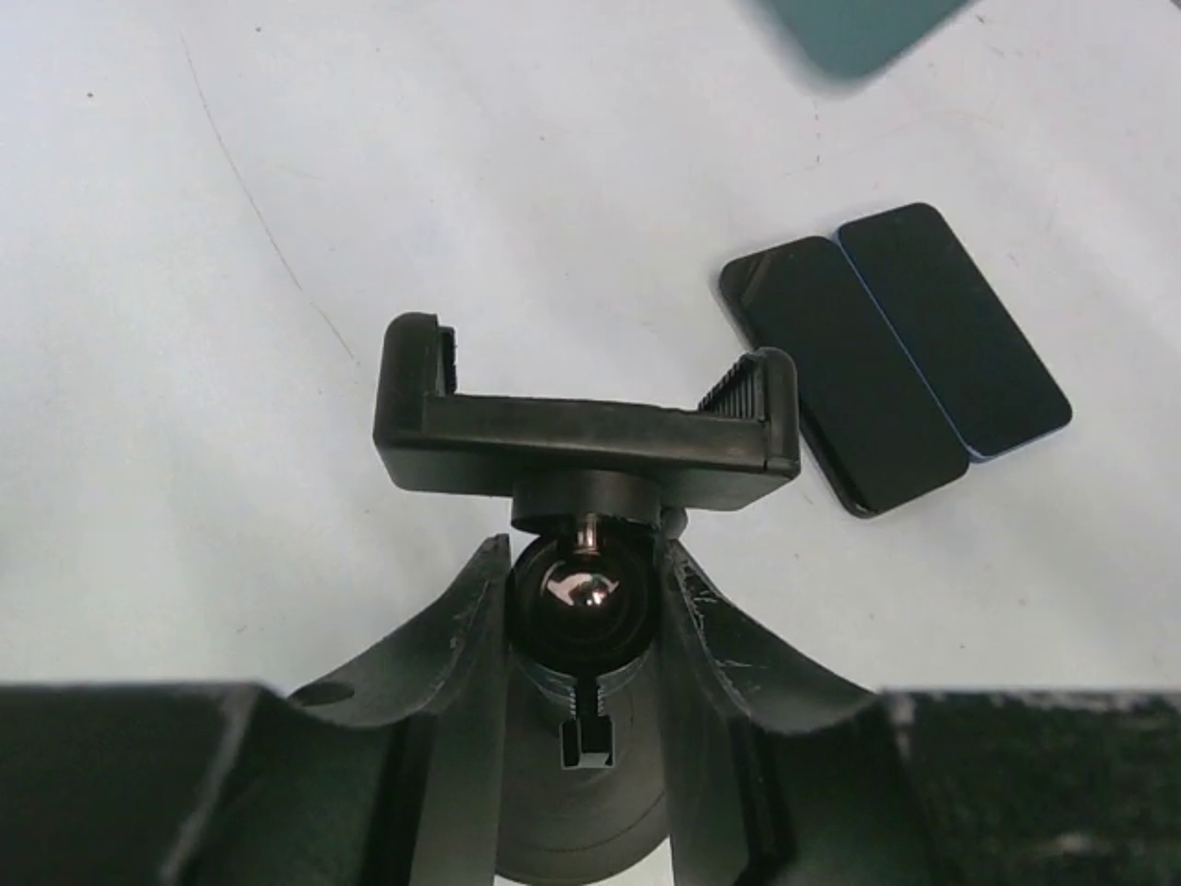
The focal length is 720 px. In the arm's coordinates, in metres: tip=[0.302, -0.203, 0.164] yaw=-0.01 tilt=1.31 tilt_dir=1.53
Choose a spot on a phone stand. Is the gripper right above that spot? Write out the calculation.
Phone stand: pixel (585, 445)
Where the gripper would land: (587, 534)
Offset right in the image ≈ -0.003 m
Offset up in the image ≈ 0.006 m
Image right, in the arm's axes = (cos(yaw), sin(yaw)) = (cos(-0.01), sin(-0.01)) = (1.000, -0.010)
Image up, in the arm's axes = (-sin(yaw), cos(yaw)) = (0.010, 1.000)
Move = offset right · image right + offset up · image up = -0.003 · (1.000, -0.010) + 0.006 · (0.010, 1.000) = (-0.003, 0.006) m
Target = tip + move = (0.302, -0.203) + (-0.003, 0.006) = (0.299, -0.197) m
Length of the move = √((-0.003)² + 0.006²) = 0.007 m
Lined up (within 0.02 m)? 0.007 < 0.02, so yes
